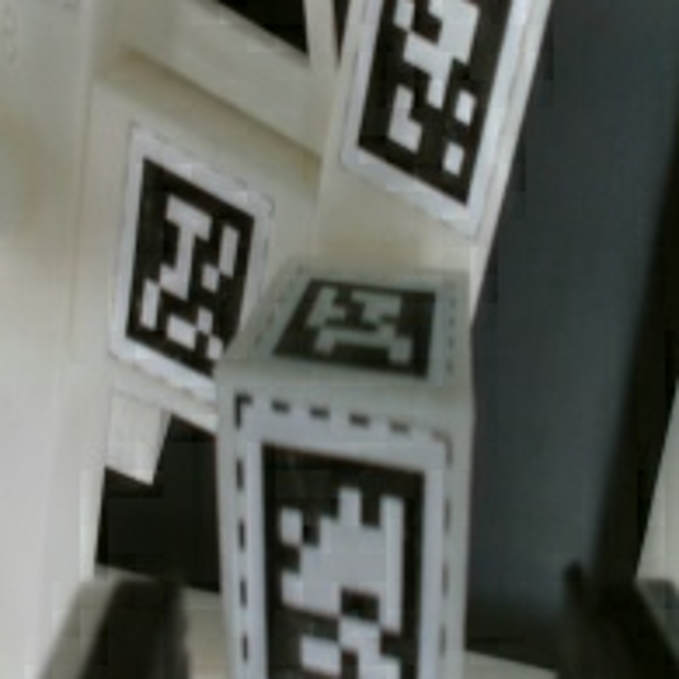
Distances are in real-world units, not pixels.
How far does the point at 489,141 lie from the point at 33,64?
0.256ft

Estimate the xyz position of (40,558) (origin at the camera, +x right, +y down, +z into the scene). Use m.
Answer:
(-0.061, 0.025, 0.113)

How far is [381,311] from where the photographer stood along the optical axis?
0.082 metres

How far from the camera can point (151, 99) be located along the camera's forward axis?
97 mm

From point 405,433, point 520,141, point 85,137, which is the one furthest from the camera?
point 520,141

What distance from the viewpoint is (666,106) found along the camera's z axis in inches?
7.31

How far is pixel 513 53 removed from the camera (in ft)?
0.298

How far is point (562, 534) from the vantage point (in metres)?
0.221

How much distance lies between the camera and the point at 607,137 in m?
0.188

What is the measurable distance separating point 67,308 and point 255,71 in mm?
43

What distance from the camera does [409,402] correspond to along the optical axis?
6.6 centimetres

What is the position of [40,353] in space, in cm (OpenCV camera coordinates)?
(-5.6, 0.1, 10.4)

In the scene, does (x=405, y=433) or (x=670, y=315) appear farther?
(x=670, y=315)

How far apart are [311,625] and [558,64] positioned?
6.02 inches

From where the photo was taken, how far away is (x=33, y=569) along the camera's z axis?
113mm

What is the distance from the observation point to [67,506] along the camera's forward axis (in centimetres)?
12.0

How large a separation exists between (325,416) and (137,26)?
0.198 ft

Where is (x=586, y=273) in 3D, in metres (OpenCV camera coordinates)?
(0.089, -0.013, 0.198)

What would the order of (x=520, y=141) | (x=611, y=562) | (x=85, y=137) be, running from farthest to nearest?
(x=611, y=562) > (x=520, y=141) > (x=85, y=137)

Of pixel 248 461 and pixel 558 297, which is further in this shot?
pixel 558 297

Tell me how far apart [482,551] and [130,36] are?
175 millimetres

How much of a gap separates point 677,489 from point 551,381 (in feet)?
0.154
